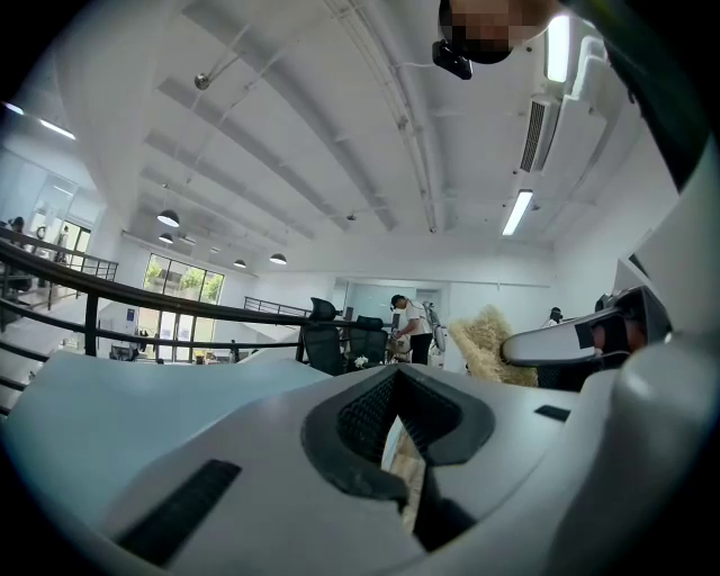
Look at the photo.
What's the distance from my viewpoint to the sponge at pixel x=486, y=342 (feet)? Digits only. 0.4
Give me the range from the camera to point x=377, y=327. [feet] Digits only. 7.0
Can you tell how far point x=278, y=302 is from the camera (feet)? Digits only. 20.5
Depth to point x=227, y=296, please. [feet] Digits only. 20.4
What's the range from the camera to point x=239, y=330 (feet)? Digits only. 20.8
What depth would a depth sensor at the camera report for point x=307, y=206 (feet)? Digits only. 14.5
